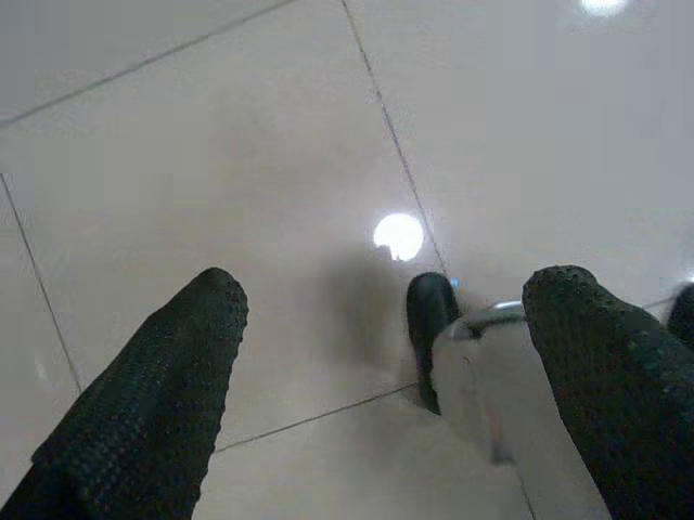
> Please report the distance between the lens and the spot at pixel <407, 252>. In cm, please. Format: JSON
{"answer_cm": 60.1}
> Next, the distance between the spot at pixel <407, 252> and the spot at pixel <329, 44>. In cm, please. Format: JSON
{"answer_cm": 30.7}
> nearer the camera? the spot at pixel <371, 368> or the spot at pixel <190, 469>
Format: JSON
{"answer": "spot at pixel <190, 469>"}
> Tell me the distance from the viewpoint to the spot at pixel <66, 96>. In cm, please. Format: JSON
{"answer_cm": 63.8}
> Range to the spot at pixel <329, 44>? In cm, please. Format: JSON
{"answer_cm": 60.0}
